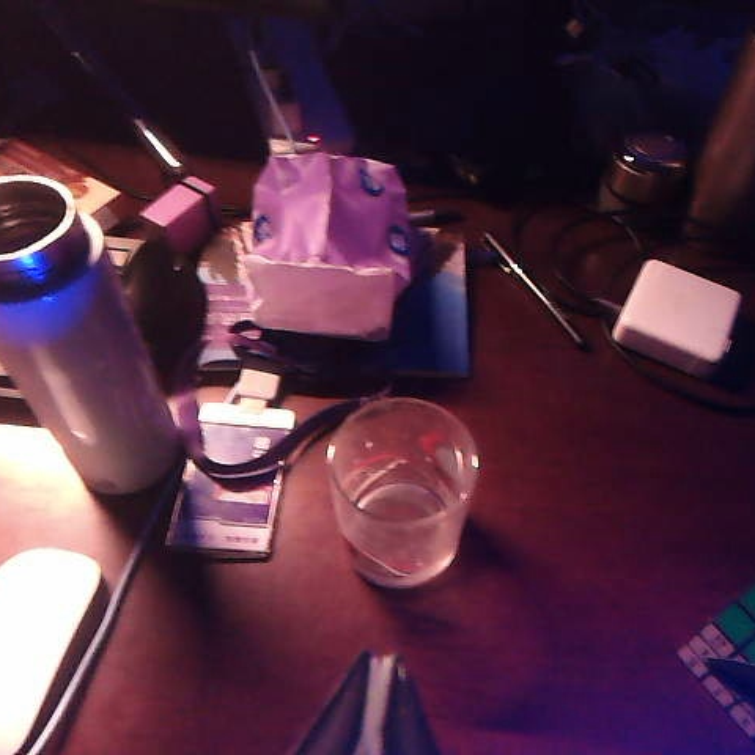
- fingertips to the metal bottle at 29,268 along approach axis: 220 mm
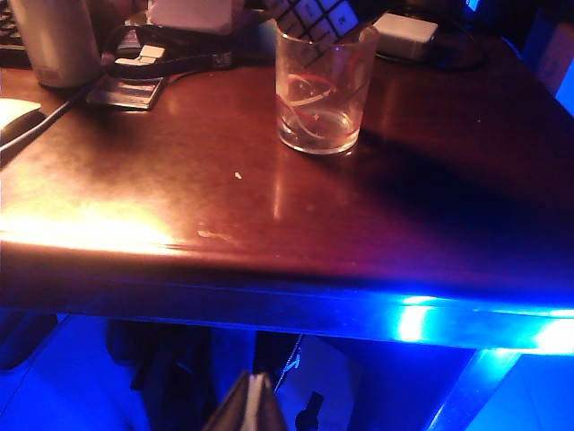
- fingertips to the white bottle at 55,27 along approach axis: 349 mm
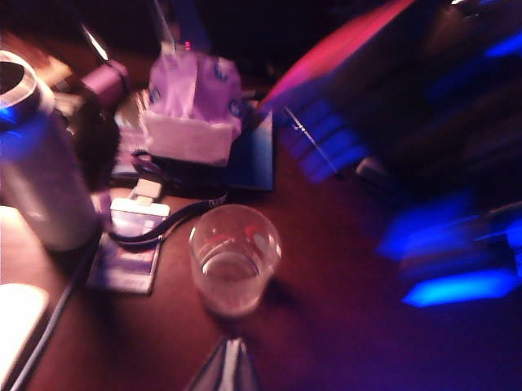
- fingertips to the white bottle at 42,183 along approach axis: 197 mm
